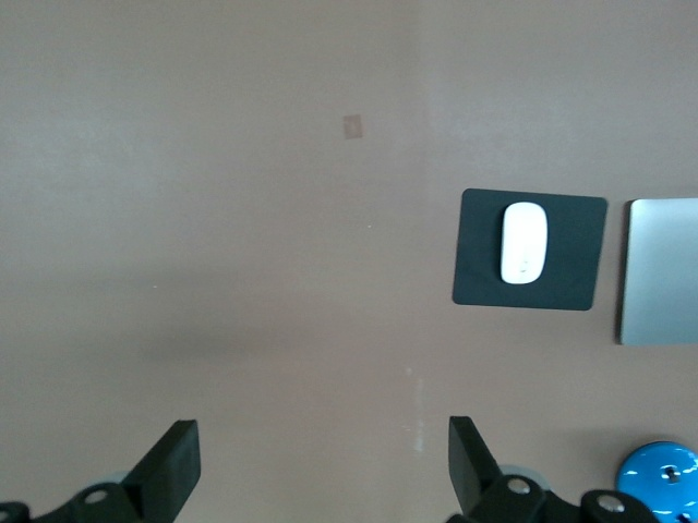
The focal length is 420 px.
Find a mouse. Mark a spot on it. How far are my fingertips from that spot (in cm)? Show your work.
Where the fingertips would meet: pixel (325, 425), depth ~ 16.4 cm
Mouse: pixel (522, 241), depth ~ 57.8 cm
Forward = object depth - fingertip depth = 57.8 - 16.4 = 41.4 cm
Right of the fingertips ~ 24.4 cm
Down from the fingertips ~ -9.6 cm
Distance = sqrt(forward**2 + right**2 + down**2) = sqrt(41.4**2 + 24.4**2 + (-9.6)**2) = 49.0 cm
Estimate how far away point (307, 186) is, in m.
0.57
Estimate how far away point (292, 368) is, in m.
0.61
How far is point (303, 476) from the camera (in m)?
0.64
